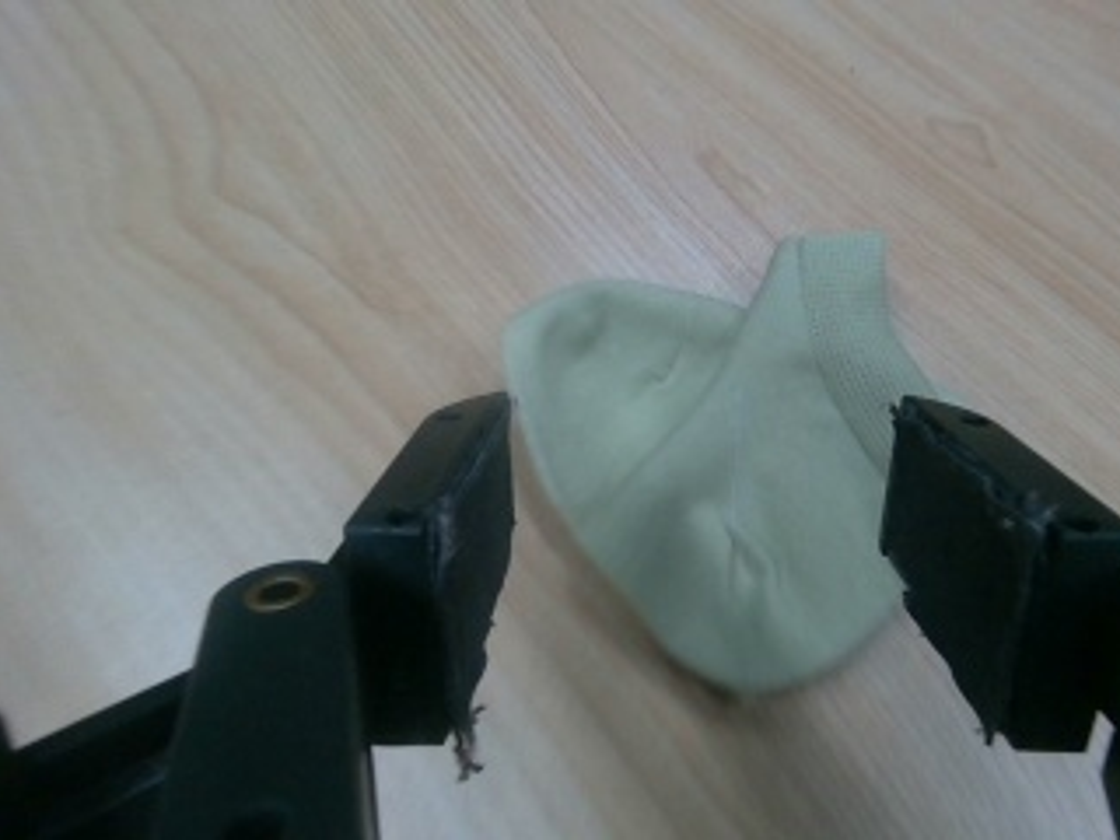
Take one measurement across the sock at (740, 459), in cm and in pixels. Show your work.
Physical size ≈ 8.1 cm
Edge pixels: (692, 295), (806, 681)
Size in pixels = sqrt((806 - 692)^2 + (681 - 295)^2) = 402 px
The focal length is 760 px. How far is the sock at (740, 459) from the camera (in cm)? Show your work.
Depth = focal length * physical size / size in pixels = 760 * 8.1 / 402 = 15.3 cm
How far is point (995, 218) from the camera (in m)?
0.192
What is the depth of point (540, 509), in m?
0.164
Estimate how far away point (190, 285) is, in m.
0.187
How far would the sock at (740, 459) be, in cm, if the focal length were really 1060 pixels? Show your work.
Depth = focal length * physical size / size in pixels = 1060 * 8.1 / 402 = 21.4 cm
